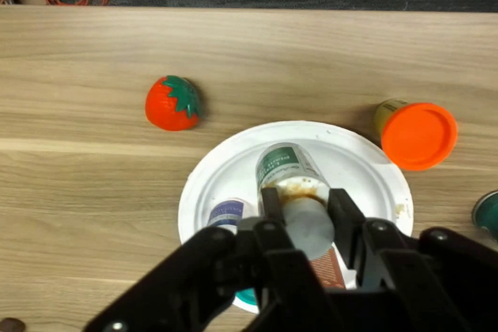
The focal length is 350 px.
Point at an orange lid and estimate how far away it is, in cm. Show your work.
Location: (420, 135)
Opposite edges: (380, 136), (457, 136)
Span in the image = 457 - 380 = 77 px
True span ≈ 5.4 cm
Distance = focal length × true span / span in the image = 350 × 5.4 / 77 = 24.5 cm
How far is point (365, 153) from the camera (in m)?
0.291
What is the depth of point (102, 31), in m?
0.292
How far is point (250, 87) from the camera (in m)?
0.301
